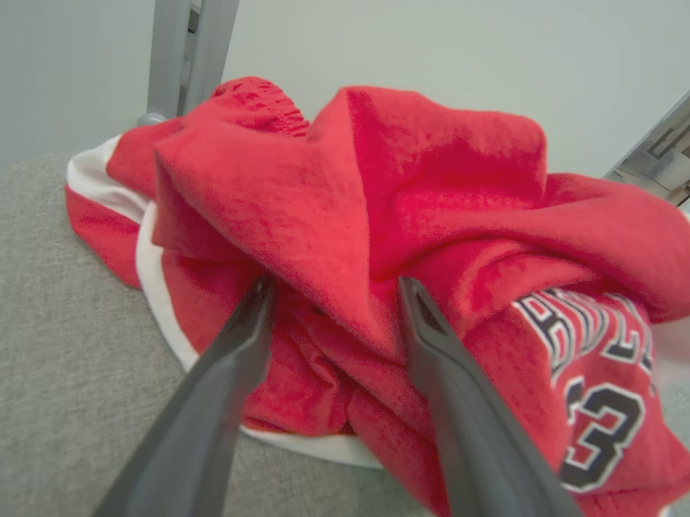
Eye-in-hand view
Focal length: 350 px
(1) From where the camera stands, is point x=26, y=498 or point x=16, y=19 closer? Reply in plain English.
Solution: Point x=26, y=498 sits closer.
(2) From where the camera stands, is point x=6, y=403 or point x=218, y=39 closer? Reply in plain English.
Solution: Point x=6, y=403 sits closer.
(3) From where the camera stands, is point x=124, y=377 or point x=150, y=75 closer? Reply in plain English.
Solution: Point x=124, y=377 sits closer.
(4) Roughly how far is point x=26, y=498 from point x=16, y=19 in the actual scene? No need to be exact. Reply in plain English.
Solution: Looks like 473 mm.
(5) What is the distance between point x=124, y=377 and point x=6, y=403, measured point to point? No need to be exact. Reply in plain English.
Solution: Approximately 32 mm.
(6) Camera-to-point x=283, y=72 range? No need to be exact. Reply in plain English.
Solution: Looks like 474 mm.
(7) Tell me the distance between point x=218, y=39 and point x=283, y=72. No need to be exact. Reply in plain English.
Solution: Roughly 87 mm.
